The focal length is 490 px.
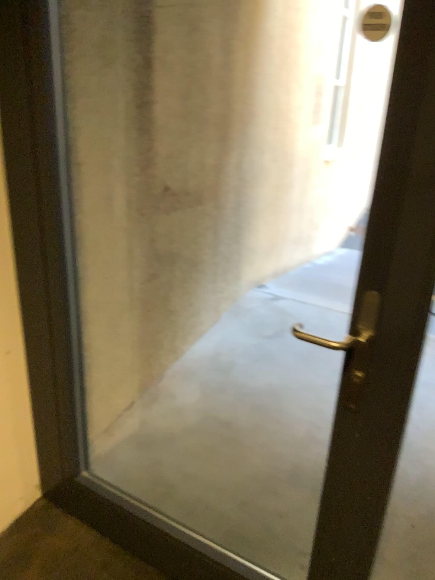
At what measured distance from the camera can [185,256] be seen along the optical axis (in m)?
2.85

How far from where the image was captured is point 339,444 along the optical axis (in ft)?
3.73

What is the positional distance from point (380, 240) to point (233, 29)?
248 cm

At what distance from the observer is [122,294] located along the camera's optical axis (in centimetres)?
210

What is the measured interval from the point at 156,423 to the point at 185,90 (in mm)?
1702

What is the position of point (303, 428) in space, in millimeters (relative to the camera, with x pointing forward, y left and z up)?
(2398, -427, -709)

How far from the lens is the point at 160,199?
2.33 meters

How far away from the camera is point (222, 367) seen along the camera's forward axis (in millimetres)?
2904

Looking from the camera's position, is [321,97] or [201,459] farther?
[321,97]

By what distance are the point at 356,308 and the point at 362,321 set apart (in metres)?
0.04

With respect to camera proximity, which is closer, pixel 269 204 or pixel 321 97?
pixel 321 97

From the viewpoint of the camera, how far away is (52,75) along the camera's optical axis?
1.30m

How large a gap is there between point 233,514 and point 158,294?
122 centimetres

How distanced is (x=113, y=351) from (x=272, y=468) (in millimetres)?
861

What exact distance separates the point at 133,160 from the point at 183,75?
697mm

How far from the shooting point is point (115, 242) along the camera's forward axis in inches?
79.1

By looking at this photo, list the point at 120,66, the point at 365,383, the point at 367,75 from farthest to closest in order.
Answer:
the point at 367,75, the point at 120,66, the point at 365,383

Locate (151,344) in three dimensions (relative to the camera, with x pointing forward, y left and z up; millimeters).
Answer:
(2631, 349, -327)

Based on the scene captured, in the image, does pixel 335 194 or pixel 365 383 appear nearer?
pixel 365 383

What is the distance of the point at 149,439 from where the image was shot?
2.28 meters

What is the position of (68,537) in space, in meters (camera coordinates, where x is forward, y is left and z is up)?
(1.76, 0.54, -0.91)

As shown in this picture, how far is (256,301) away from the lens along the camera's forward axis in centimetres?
380

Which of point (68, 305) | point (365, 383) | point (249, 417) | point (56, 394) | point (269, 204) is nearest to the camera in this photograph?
point (365, 383)
